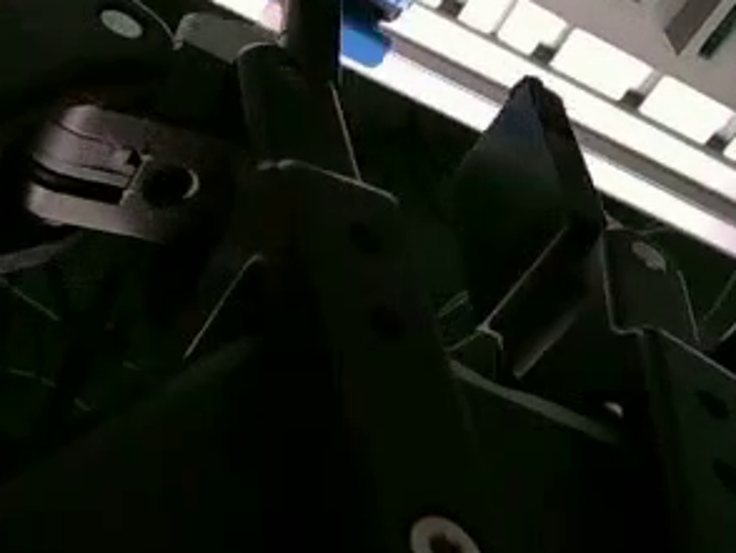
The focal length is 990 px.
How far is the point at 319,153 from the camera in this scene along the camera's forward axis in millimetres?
104

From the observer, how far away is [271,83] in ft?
0.37

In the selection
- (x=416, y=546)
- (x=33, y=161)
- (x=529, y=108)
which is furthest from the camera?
(x=529, y=108)

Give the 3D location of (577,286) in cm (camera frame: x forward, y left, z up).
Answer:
(12.2, -2.5, -0.1)

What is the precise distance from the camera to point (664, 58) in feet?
1.17

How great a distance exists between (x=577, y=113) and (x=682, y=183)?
5.5 cm

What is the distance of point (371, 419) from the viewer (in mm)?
74

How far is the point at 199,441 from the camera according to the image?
76mm

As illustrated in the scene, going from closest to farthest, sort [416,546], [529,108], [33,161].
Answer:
[416,546] < [33,161] < [529,108]

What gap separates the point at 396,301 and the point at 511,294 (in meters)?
0.05

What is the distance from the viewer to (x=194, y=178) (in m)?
0.11

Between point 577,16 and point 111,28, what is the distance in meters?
0.27

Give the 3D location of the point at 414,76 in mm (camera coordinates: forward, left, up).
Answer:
(374, -18, 77)

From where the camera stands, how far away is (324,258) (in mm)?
86

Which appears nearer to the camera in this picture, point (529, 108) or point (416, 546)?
point (416, 546)

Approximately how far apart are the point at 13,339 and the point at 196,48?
5.224ft

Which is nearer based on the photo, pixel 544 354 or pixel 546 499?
pixel 546 499

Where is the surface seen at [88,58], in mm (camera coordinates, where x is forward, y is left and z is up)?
(101, 29, 23)

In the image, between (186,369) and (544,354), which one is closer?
(186,369)

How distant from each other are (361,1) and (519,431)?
0.12 meters

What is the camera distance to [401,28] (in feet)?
1.20

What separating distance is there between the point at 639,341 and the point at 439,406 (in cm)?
3.4

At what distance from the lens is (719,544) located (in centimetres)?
8.2
